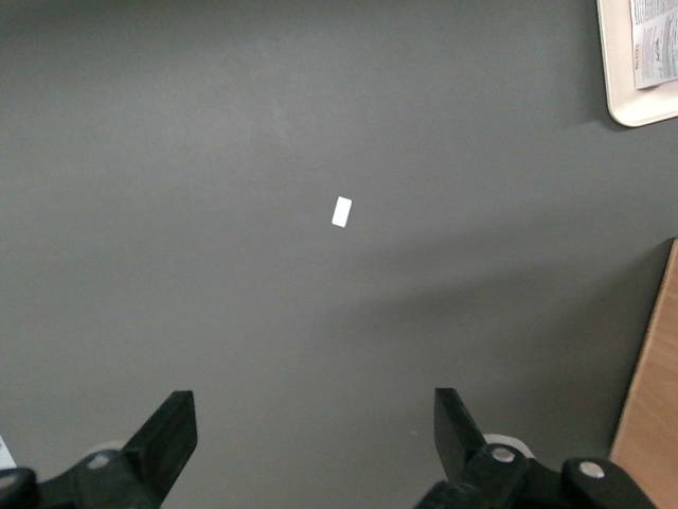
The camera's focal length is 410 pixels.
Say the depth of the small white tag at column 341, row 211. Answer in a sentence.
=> The camera is 21.6 in from the small white tag at column 341, row 211.
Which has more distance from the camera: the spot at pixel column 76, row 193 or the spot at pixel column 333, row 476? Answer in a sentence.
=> The spot at pixel column 333, row 476 is the farther one.
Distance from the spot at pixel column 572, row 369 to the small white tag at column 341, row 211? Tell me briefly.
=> Roughly 16.2 in.
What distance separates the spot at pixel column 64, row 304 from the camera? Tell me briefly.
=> Depth: 23.2 in.
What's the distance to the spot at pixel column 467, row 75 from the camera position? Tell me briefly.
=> Around 19.9 in.
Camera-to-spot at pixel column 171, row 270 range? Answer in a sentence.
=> The spot at pixel column 171, row 270 sits about 22.6 in away.
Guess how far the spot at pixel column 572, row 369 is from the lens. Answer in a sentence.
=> The camera is 23.6 in from the spot at pixel column 572, row 369.
